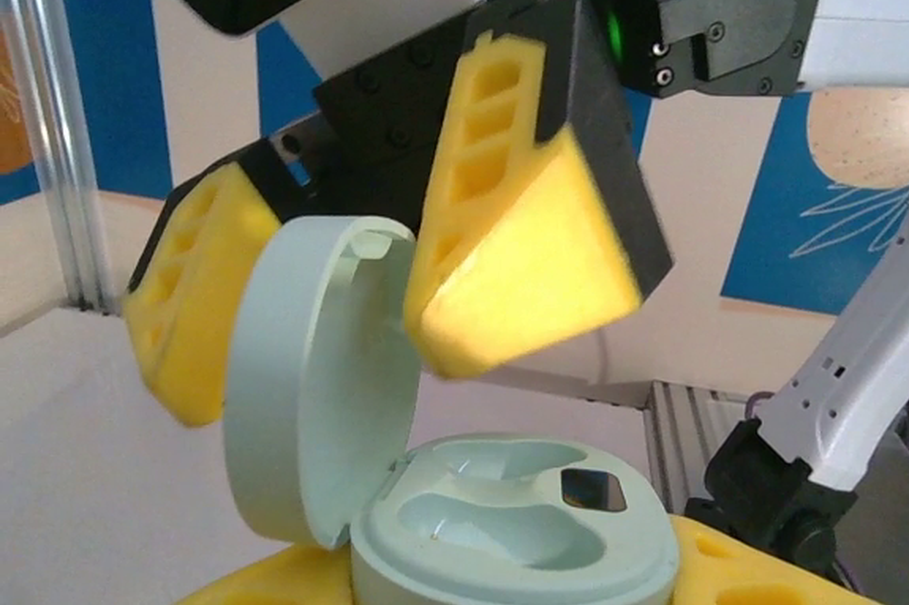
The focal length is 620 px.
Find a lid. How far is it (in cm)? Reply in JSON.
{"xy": [301, 378], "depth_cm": 6.1}
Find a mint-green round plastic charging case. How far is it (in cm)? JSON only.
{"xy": [506, 583], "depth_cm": 5.9}
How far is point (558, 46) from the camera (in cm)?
10.5
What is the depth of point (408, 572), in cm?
6.3
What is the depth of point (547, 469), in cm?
9.6
